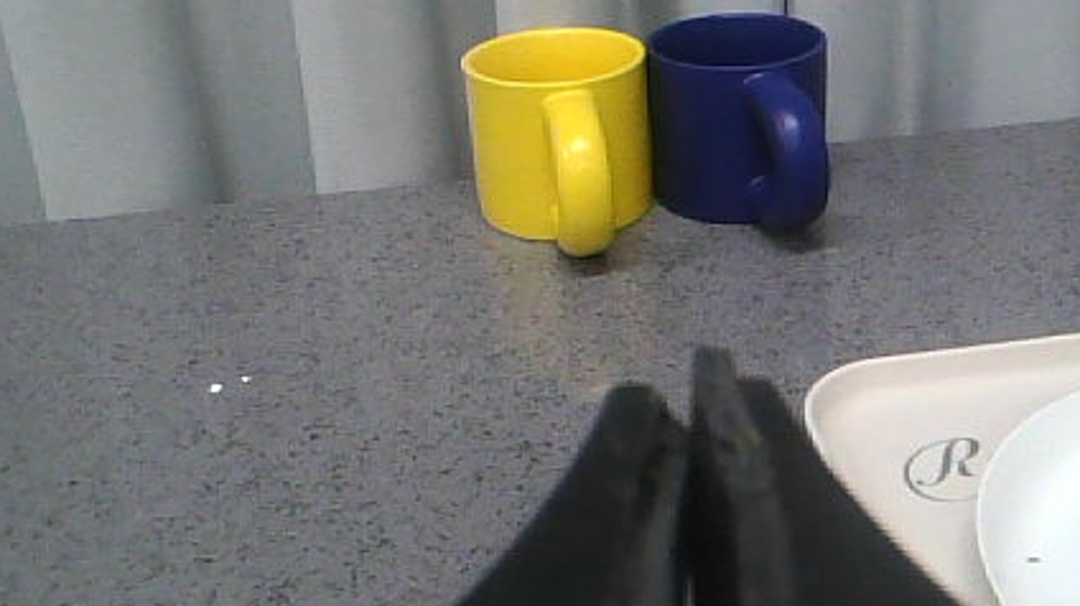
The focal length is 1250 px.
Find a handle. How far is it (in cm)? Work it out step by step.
Pixel: (584, 212)
Edges: (572, 90), (588, 252)
Apparent size = sqrt((588 - 572)^2 + (252 - 90)^2) = 163 px
True size ≈ 7.3 cm
Depth = focal length * true size / apparent size = 1250 * 7.3 / 163 = 56.0 cm
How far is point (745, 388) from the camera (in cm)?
11.5
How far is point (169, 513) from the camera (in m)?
0.42
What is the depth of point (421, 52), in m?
0.66
